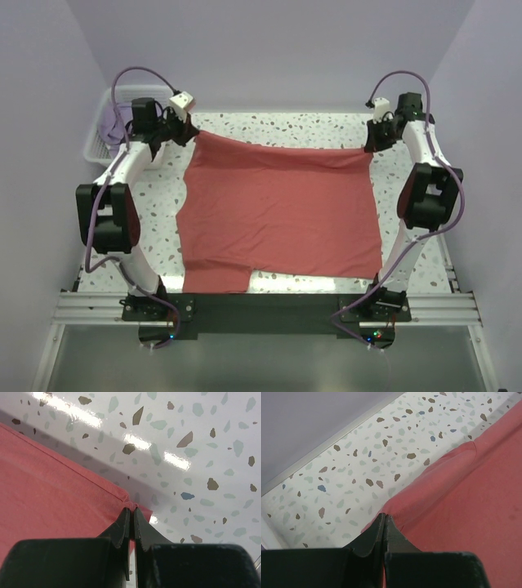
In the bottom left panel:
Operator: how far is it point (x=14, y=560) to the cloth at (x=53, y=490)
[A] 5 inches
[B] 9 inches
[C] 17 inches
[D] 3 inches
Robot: B
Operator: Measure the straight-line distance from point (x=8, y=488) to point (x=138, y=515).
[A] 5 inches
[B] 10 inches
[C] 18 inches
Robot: B
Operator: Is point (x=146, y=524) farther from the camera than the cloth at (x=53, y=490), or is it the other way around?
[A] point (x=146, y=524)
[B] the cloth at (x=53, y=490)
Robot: B
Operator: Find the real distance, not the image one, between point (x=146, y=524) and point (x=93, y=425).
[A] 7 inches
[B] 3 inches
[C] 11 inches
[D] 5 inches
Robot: A
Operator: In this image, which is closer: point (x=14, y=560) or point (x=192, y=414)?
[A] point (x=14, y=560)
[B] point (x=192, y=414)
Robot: A
